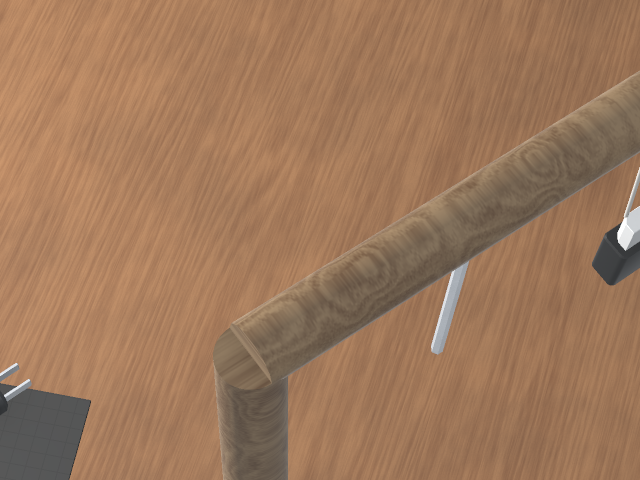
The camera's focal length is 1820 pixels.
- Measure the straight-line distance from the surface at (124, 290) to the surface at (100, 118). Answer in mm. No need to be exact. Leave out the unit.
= 122
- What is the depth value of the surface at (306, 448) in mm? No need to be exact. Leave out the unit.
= 1027
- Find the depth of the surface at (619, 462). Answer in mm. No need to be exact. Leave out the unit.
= 1026
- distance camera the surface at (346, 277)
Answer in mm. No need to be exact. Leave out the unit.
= 576
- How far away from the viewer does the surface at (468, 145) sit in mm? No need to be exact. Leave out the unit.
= 1127
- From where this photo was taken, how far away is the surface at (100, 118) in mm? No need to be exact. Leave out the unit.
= 1132
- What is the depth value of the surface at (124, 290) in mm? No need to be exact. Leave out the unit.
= 1074
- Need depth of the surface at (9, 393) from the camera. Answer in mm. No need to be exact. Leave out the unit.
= 1025
